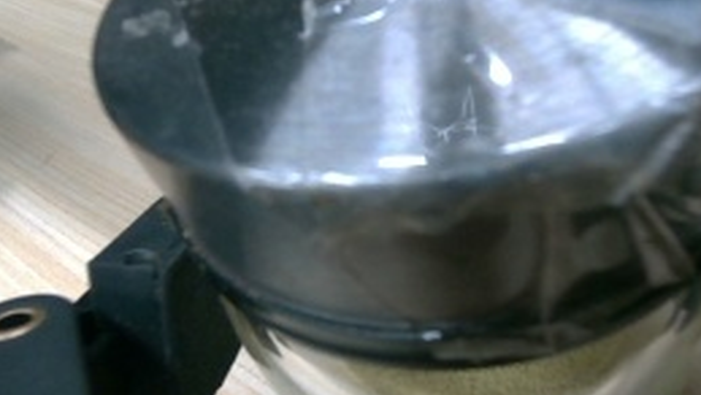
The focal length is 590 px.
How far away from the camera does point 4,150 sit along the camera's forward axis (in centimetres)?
22.1

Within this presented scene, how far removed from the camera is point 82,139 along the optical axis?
216 millimetres

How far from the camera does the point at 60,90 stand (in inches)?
9.40

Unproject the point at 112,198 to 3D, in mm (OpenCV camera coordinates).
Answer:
(-73, 0, 194)

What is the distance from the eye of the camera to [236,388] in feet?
0.470

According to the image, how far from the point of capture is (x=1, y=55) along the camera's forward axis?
0.870 feet

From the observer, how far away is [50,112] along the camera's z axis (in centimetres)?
23.1

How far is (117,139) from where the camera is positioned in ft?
0.697

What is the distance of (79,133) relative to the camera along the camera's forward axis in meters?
0.219

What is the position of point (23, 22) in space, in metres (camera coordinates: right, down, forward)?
(-0.146, -0.079, 0.280)

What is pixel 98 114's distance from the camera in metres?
0.224
